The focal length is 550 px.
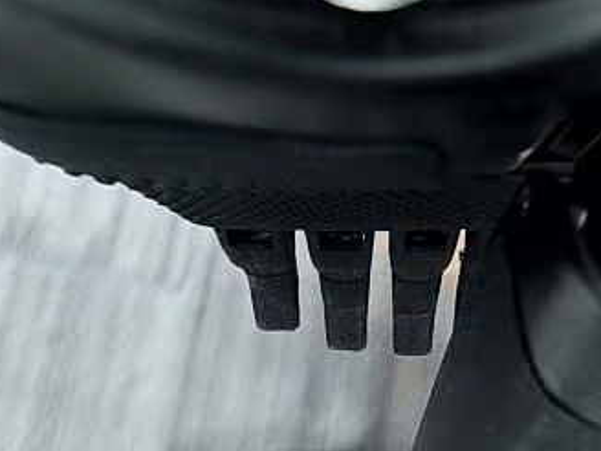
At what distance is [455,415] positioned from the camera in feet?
0.21

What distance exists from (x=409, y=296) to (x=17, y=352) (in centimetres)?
55.3

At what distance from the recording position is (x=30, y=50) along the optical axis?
0.06 m

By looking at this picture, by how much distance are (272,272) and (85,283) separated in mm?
524

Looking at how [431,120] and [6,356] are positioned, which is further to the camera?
[6,356]

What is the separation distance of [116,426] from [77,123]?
58.2cm

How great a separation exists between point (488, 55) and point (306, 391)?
600mm

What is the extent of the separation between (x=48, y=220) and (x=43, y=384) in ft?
0.55

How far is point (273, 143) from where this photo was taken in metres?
0.06

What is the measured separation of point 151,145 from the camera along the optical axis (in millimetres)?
69

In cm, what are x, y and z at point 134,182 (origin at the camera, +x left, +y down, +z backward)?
(2.2, -0.5, -8.2)

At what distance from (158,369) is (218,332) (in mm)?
72

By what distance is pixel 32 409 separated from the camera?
0.58 metres

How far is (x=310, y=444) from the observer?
596 millimetres

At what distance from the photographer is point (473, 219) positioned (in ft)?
0.28

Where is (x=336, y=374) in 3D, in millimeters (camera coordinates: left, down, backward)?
(-40, 171, -625)

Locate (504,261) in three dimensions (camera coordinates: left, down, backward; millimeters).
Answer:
(-23, 4, -60)

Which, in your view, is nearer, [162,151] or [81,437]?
[162,151]

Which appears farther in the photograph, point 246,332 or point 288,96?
point 246,332

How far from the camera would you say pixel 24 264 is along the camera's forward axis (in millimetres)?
622

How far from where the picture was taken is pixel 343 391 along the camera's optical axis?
2.032 feet
